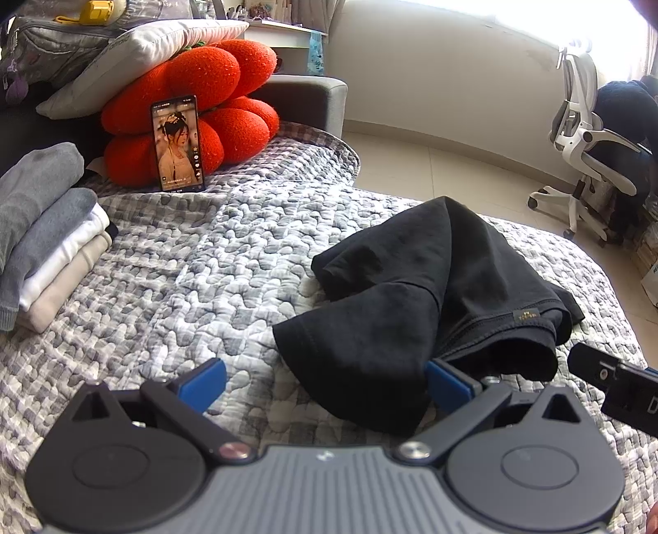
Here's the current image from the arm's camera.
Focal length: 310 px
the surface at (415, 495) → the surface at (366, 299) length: 16.4 cm
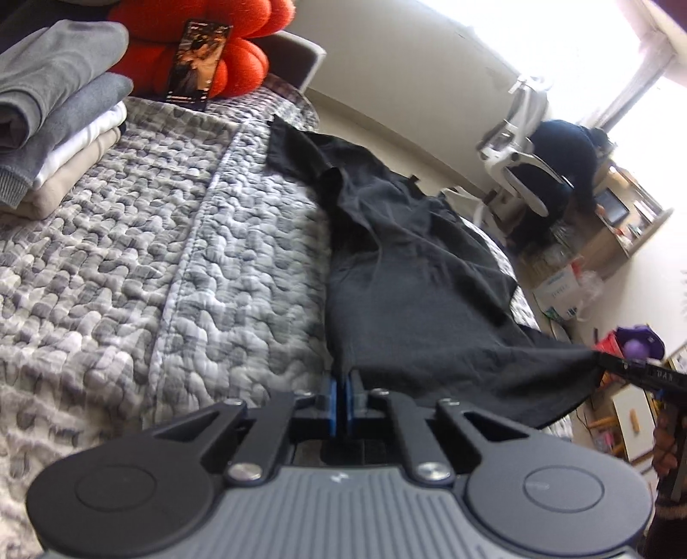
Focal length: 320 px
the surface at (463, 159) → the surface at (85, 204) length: 255.5 cm
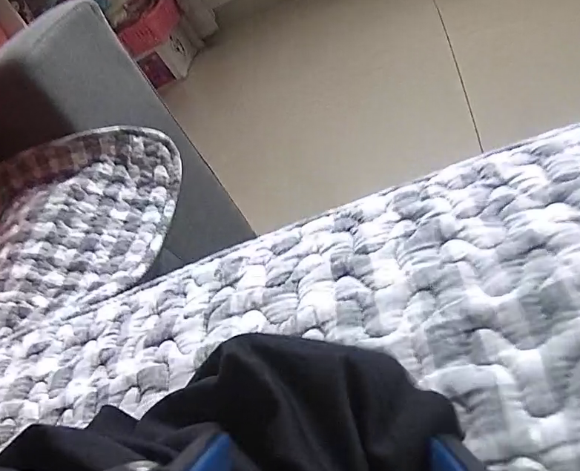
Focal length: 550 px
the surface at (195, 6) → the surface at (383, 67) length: 92.3 cm
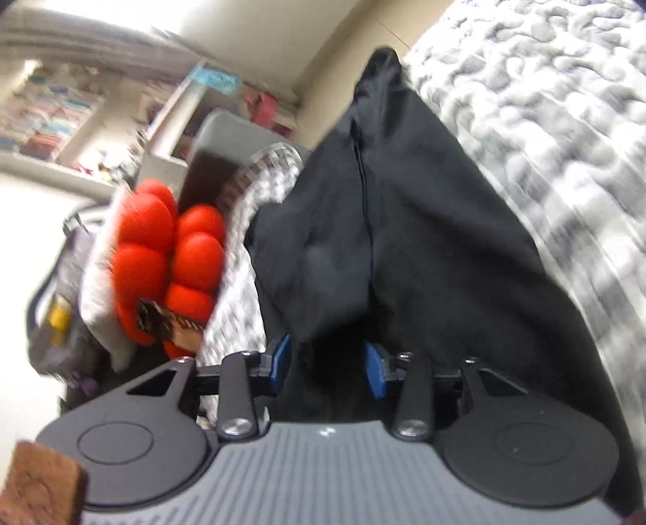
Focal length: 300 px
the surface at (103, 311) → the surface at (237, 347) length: 38.9 cm
